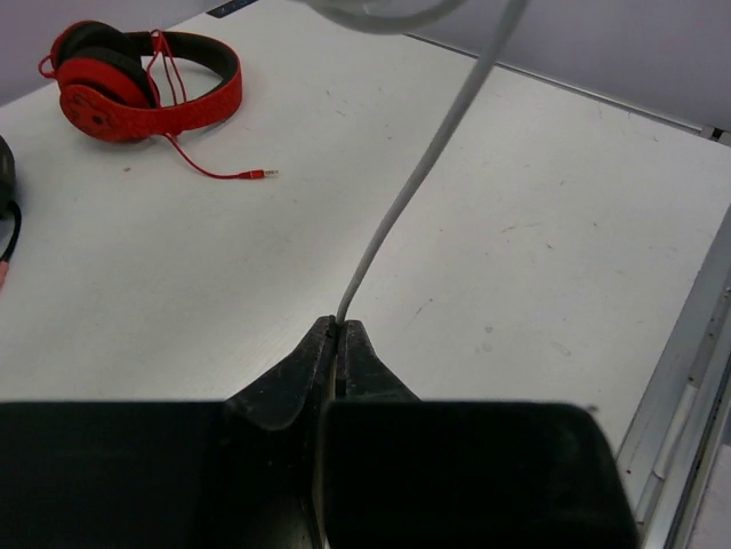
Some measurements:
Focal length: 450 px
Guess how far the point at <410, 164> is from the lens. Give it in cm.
43.8cm
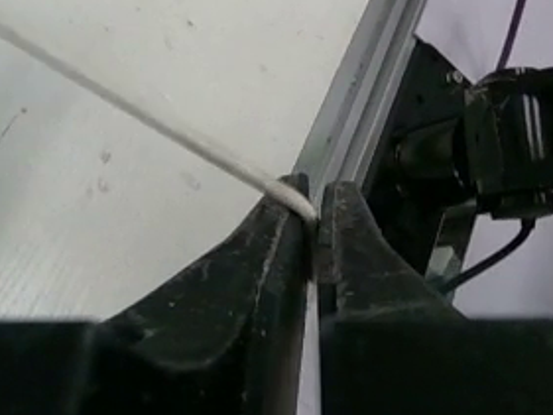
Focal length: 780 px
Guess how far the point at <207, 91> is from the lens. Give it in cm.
46.4cm
